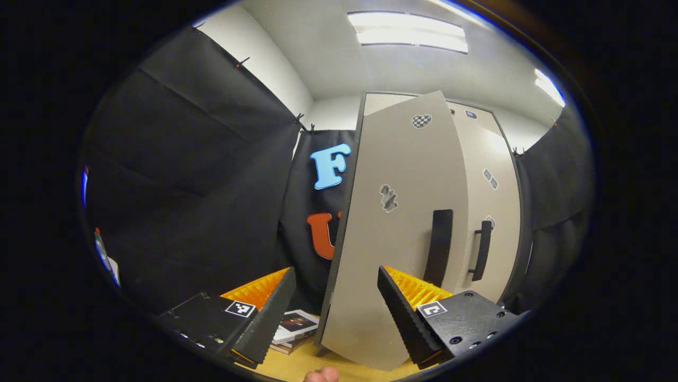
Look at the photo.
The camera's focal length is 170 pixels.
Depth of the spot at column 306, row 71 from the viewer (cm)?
126.3 cm
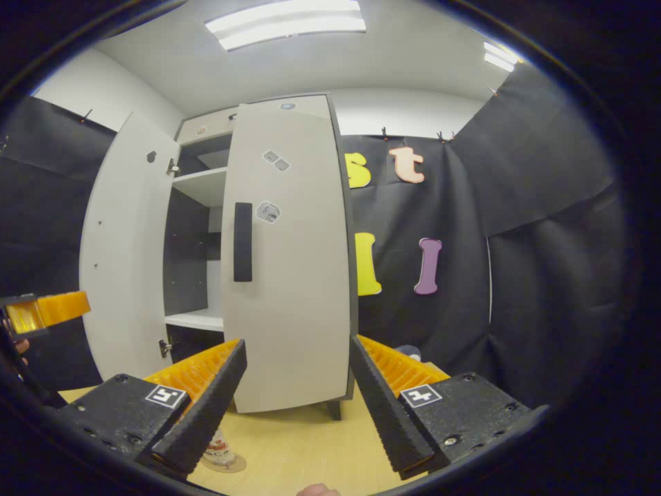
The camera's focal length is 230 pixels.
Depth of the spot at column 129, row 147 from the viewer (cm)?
29.0 cm
